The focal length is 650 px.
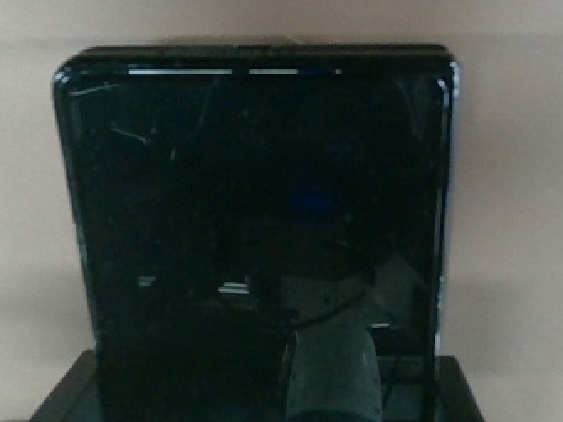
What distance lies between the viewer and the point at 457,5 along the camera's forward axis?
13.8 centimetres

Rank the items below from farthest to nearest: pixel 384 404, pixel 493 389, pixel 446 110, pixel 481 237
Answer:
pixel 493 389, pixel 481 237, pixel 384 404, pixel 446 110

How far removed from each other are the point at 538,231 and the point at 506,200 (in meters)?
0.012

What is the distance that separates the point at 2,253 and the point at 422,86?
125mm

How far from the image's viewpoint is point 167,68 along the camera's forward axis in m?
0.109

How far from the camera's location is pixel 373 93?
108mm

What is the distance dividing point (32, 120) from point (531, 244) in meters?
0.128

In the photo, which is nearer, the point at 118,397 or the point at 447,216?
the point at 447,216

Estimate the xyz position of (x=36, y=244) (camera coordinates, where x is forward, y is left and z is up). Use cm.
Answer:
(17.6, 6.4, -0.8)

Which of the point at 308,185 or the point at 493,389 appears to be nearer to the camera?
the point at 308,185

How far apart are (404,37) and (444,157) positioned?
0.135 feet

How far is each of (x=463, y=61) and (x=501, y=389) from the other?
0.096 m

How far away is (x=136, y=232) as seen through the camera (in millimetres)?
124

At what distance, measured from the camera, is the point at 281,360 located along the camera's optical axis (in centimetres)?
13.5

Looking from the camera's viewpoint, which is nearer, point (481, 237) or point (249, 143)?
point (249, 143)

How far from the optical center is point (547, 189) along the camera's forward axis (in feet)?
0.512

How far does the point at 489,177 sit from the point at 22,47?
4.52 inches

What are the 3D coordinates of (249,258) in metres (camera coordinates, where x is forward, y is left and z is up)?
(0.125, 0.006, -0.009)

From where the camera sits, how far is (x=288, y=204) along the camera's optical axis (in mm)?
119

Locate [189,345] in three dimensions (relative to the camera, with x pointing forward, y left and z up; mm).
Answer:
(135, 18, -27)

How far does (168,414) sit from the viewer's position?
14.4cm

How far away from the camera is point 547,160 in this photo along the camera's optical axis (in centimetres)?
15.3

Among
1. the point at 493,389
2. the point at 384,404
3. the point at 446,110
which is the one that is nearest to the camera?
the point at 446,110
